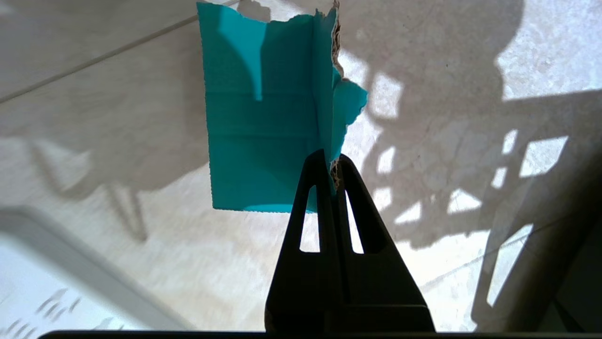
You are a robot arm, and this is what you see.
What's the camera depth reading for the teal cardboard scrap at 263,113? In centimetres, please. No need to be exact. Answer in a sentence.
Answer:
It's roughly 14 cm from the lens.
Need depth of pixel 436,253 from the camera. In centimetres, please. No need to be exact. Answer in a sentence.
Answer:
The depth is 34 cm.
i need the depth for pixel 137,83
In centimetres, please. No need to be exact. Tell me briefly.
Answer:
Roughly 21 cm.
